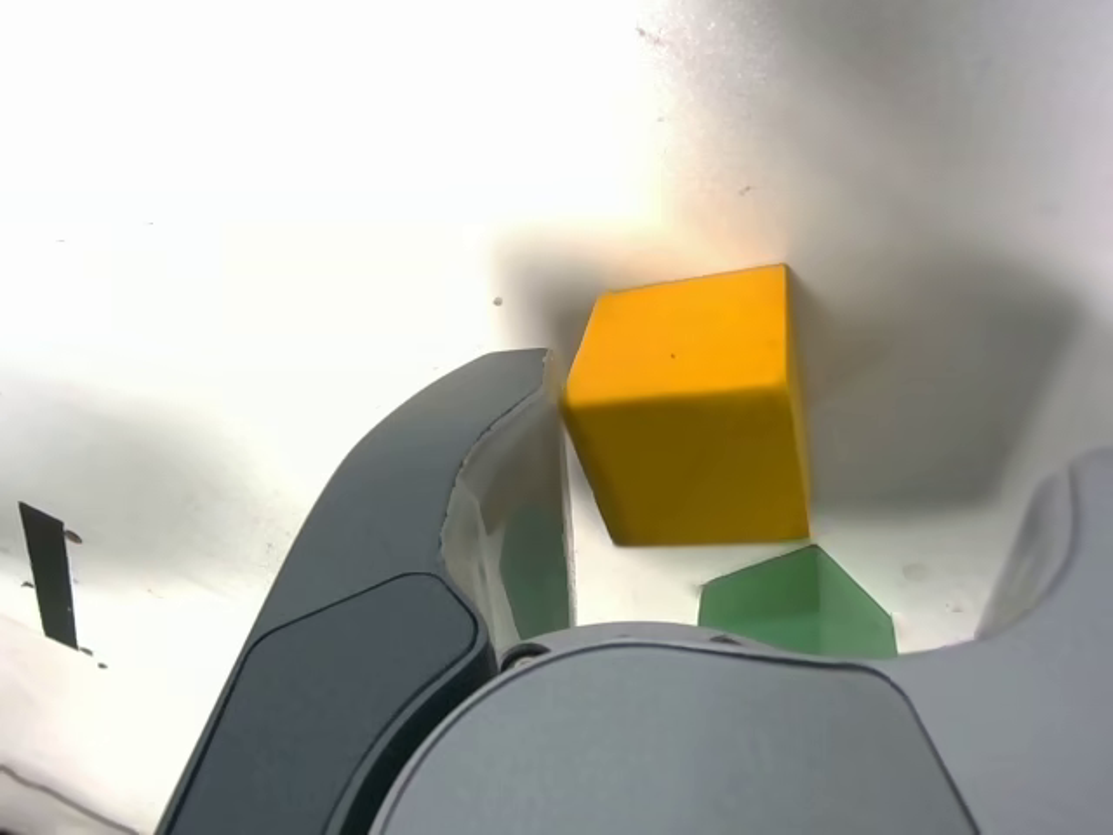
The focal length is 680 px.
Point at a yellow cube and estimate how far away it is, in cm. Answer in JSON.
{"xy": [693, 409], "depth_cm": 11.1}
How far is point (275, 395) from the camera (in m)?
0.202
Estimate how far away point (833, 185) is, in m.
0.125
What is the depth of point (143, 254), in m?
0.179
